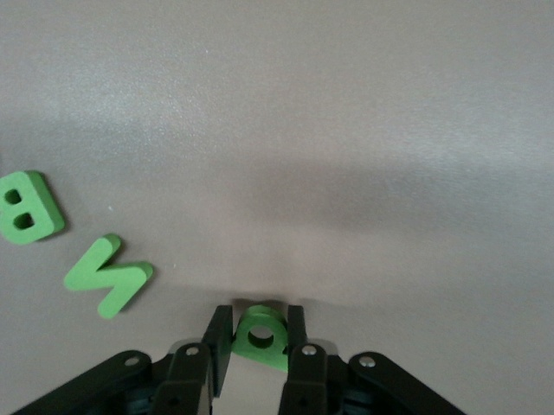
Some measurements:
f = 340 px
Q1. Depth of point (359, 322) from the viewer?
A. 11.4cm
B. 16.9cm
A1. B. 16.9cm

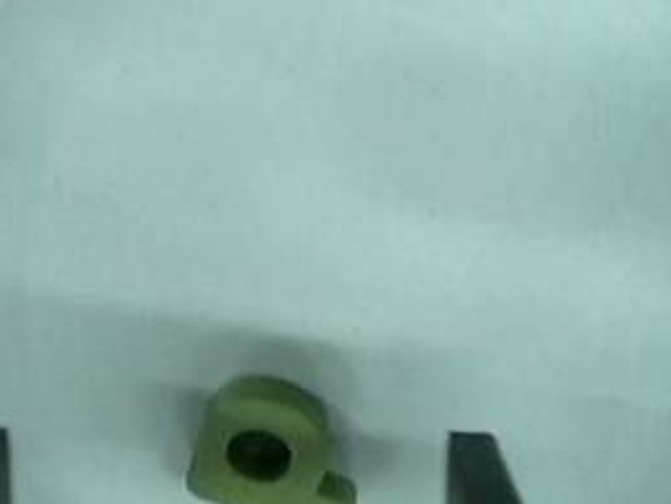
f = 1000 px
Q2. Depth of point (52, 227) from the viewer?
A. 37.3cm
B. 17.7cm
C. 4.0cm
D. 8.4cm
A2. B. 17.7cm

